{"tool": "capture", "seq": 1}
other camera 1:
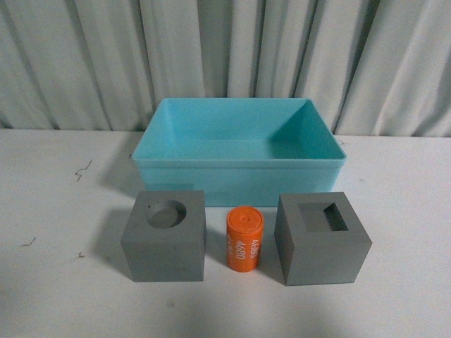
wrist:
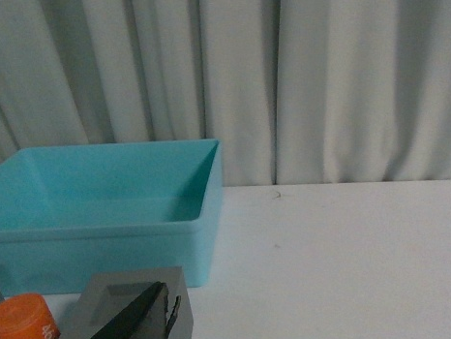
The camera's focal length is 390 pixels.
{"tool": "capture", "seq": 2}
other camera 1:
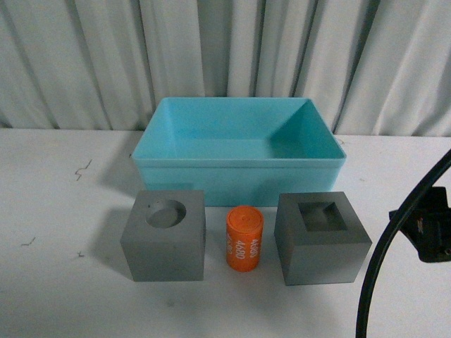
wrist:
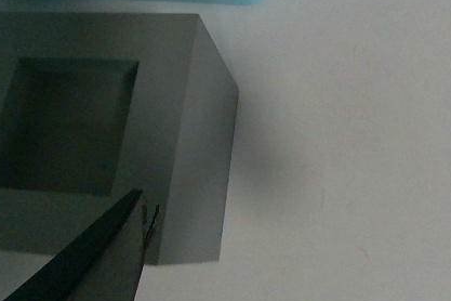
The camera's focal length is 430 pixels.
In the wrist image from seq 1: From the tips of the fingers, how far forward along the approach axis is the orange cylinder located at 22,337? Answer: 148 mm
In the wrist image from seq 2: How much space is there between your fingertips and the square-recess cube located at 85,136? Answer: 103 mm
